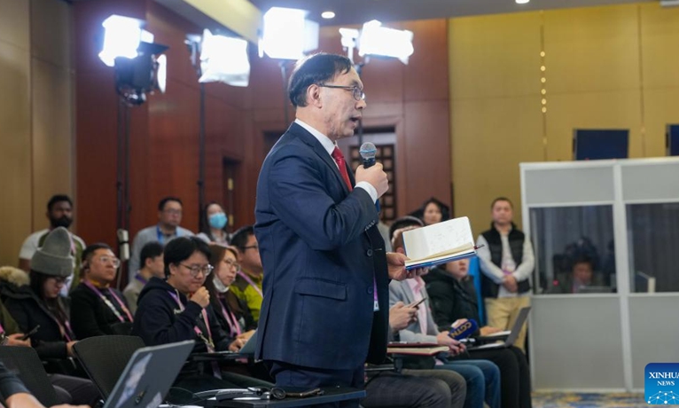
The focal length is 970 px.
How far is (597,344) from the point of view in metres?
7.84

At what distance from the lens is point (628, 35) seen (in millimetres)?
9570

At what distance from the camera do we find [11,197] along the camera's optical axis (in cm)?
716

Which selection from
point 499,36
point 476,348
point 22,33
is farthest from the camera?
point 499,36

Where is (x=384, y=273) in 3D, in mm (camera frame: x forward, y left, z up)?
(2538, -117, -182)

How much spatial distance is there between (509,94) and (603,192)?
212 cm

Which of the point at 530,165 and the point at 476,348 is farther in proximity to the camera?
the point at 530,165

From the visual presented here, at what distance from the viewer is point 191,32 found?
29.2 feet

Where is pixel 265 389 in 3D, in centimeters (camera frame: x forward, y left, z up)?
(248, 19, -47)

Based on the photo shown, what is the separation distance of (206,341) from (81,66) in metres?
4.26

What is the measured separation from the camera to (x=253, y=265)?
17.9ft

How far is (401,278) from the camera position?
2718 millimetres

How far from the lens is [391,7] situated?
8.58 meters

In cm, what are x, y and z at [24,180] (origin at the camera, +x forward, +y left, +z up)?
(734, 238, 18)

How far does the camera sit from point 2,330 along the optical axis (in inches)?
181

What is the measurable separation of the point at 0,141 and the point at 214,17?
2.43 meters

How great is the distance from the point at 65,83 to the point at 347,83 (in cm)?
592

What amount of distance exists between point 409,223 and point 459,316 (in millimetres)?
652

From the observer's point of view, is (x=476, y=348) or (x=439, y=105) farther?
(x=439, y=105)

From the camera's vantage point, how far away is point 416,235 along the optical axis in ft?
9.12

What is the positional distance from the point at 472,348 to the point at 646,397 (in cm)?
190

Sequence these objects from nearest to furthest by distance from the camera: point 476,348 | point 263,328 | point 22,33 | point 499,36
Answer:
point 263,328 → point 476,348 → point 22,33 → point 499,36

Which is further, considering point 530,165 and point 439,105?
point 439,105
